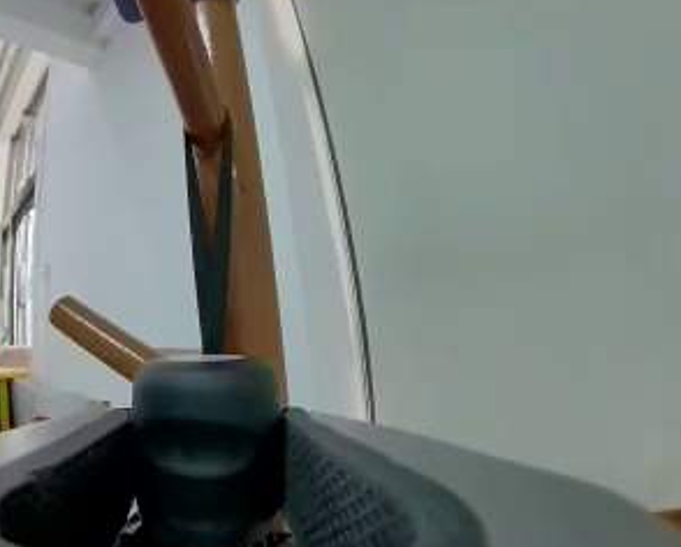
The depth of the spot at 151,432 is 9 centimeters.
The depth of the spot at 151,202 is 125 centimeters.
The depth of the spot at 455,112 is 88 centimeters.
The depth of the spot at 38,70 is 288 centimeters.
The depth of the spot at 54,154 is 188 centimeters.
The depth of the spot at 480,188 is 86 centimeters.
